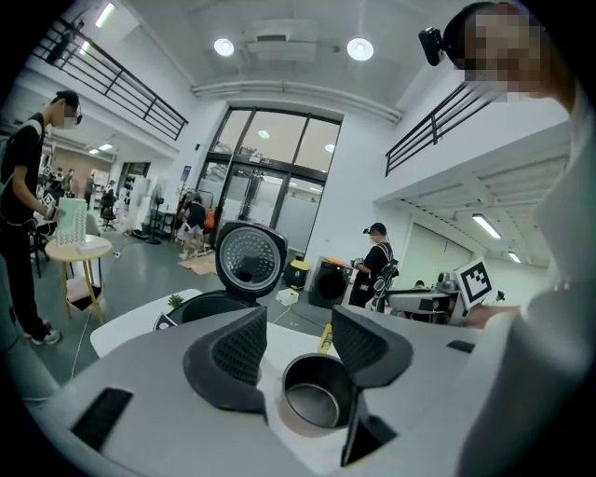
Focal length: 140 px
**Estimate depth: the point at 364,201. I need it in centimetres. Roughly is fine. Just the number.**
301

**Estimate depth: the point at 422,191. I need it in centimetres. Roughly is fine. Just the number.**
174

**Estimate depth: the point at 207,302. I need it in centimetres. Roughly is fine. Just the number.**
41

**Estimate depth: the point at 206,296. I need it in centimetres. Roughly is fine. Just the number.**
41

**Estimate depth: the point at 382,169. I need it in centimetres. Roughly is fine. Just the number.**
293

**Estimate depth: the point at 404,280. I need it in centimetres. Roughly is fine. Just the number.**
307

